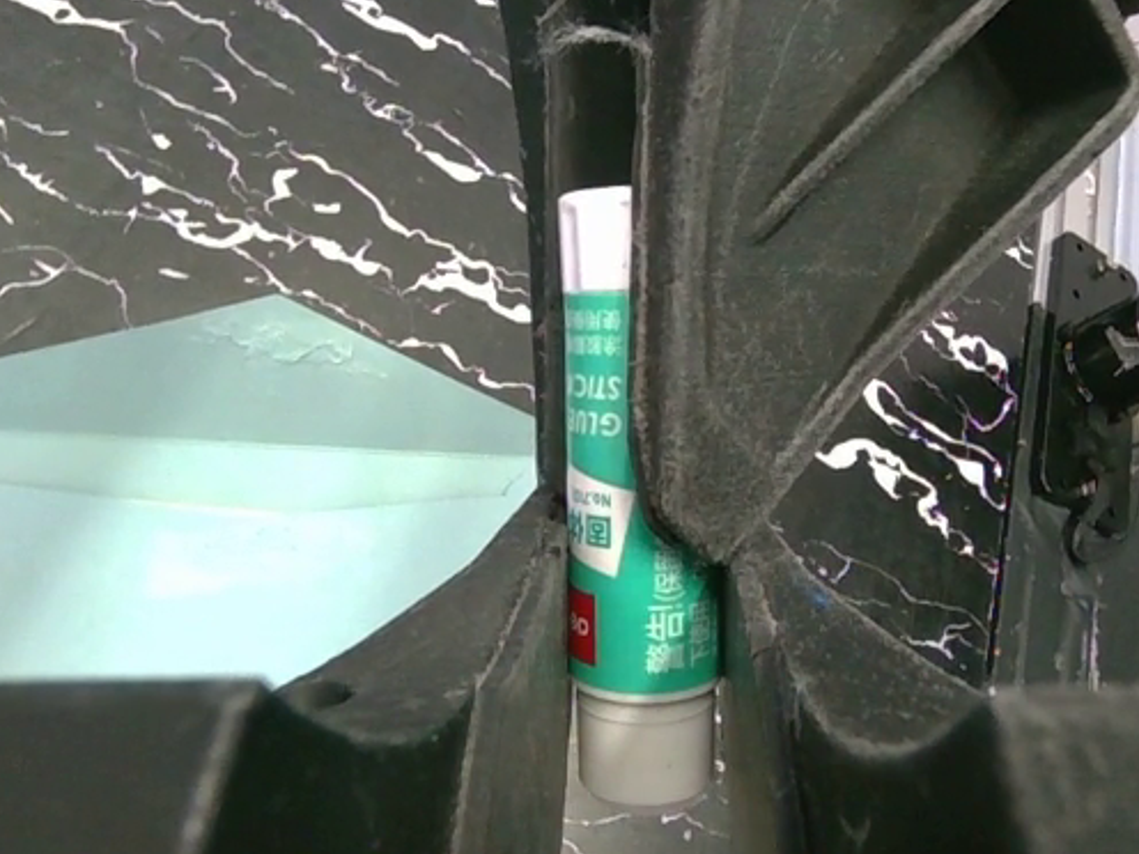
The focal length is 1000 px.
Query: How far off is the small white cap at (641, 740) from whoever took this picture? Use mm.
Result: 118 mm.
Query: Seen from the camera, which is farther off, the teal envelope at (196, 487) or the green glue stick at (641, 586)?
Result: The teal envelope.
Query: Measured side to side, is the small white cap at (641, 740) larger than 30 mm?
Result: No.
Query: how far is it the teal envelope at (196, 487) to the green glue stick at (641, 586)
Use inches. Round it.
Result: 11 in.
